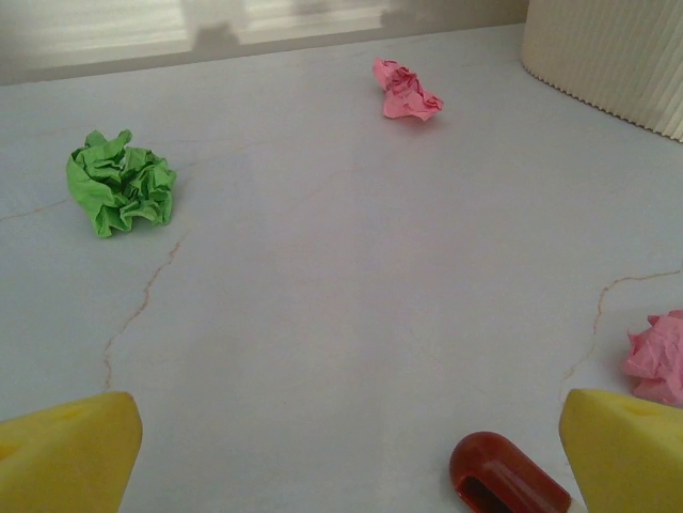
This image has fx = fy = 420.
Against the pink wad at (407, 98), is the red-tipped handle farther from or nearer to the camera? Reply farther or closer. Answer in JSON.
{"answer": "closer"}
Would you say the red-tipped handle sits to the left of the gripper? Answer in JSON.
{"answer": false}
Tell me if the pink wad is on the left or right side of the fingertips as seen in the image. Answer in JSON.
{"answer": "right"}
Direction in the image for moving the pink wad to the red-tipped handle? Answer up or down. Answer in JSON.
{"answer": "down"}
